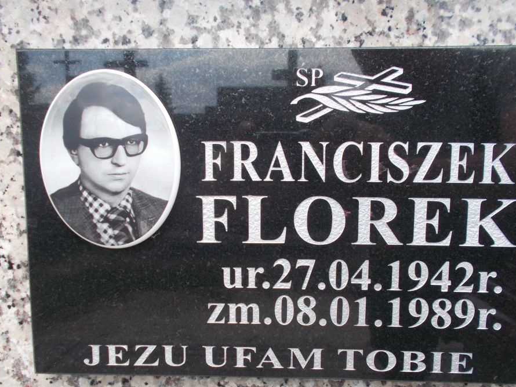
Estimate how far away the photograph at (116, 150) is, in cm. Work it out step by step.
Edge pixels: (109, 70), (110, 248)
Actual size ≈ 10.3 cm
Size in the image = √((110 − 109)² + (248 − 70)²) = 178 px
Focal length ≈ 450 px
Distance = focal length × actual size ÷ size in the image = 450 × 10.3 ÷ 178 = 26.0 cm
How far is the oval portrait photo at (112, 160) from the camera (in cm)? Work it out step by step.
Edge pixels: (108, 69), (108, 248)
Actual size ≈ 10.3 cm
Size in the image = 248 − 69 = 179 px
Distance = focal length × actual size ÷ size in the image = 450 × 10.3 ÷ 179 = 25.9 cm
